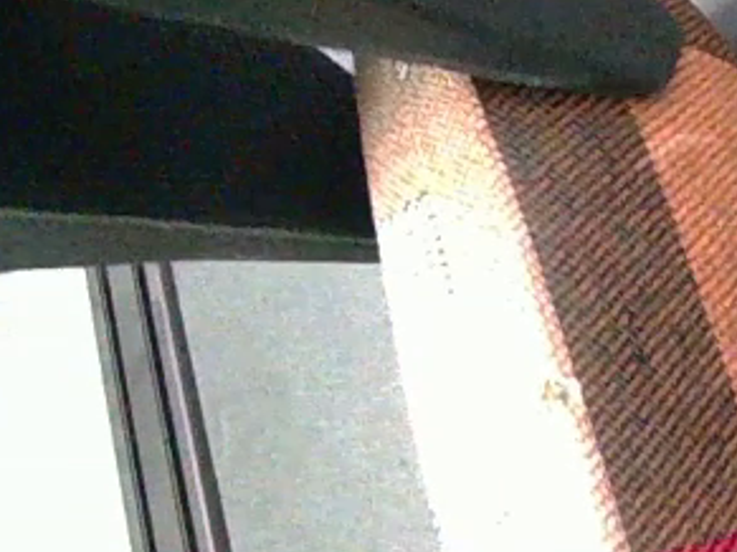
Pixel (472, 130) appears at a camera distance of 12 centimeters.
The distance separating pixel (165, 459) and pixel (41, 294) is roughly 13 centimeters.
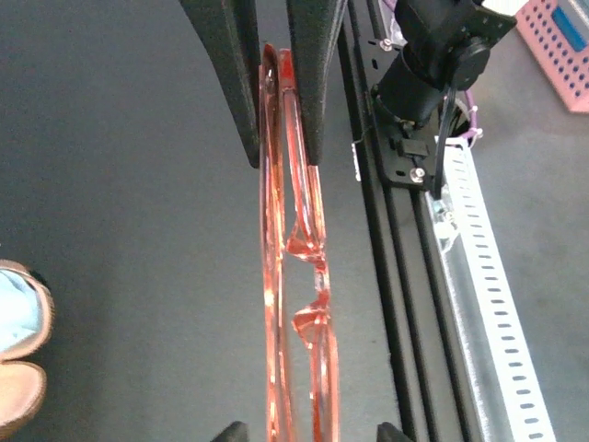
Pixel (3, 379) appears at a camera distance of 21 centimeters.
The distance separating pixel (494, 269) and pixel (249, 47) is roughly 35 centimeters.
